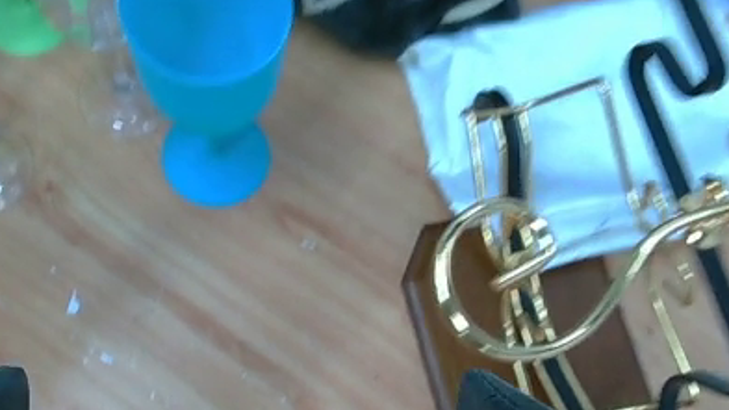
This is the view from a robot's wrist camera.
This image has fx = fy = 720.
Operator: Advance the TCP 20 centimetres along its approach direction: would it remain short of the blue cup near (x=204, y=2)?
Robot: Yep
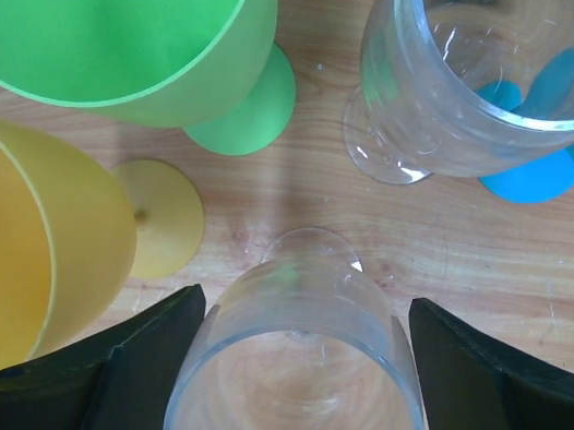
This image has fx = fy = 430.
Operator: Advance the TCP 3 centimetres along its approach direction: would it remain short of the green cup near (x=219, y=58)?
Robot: Nope
